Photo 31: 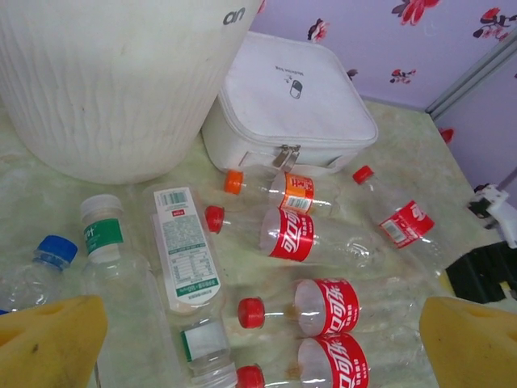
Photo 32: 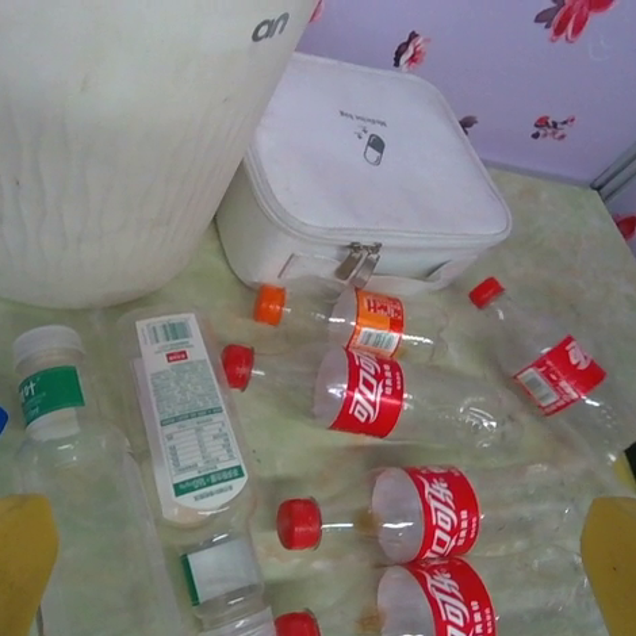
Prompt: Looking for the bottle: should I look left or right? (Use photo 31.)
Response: Left.

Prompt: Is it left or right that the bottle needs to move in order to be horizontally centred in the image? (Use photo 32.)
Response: Right.

